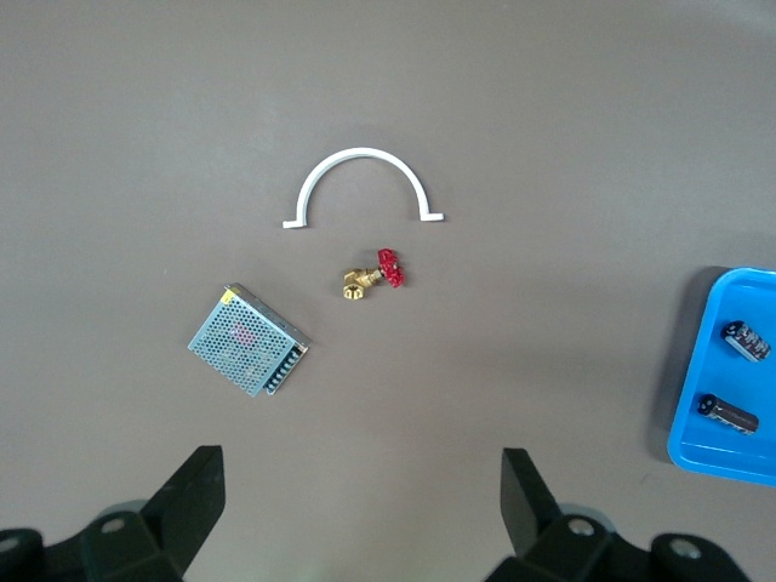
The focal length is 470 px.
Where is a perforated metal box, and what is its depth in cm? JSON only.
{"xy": [249, 342], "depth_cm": 60.6}
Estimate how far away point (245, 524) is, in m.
0.69
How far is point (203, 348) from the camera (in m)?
0.61
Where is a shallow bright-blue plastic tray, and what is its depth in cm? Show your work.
Position in the image: (694, 399)
Opposite edges: (721, 274), (721, 477)
Size in the image = 477 - 274 = 203 px
Physical size ≈ 26.0 cm
Distance = focal length * physical size / size in the image = 470 * 26.0 / 203 = 60.2 cm
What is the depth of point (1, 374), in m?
0.68
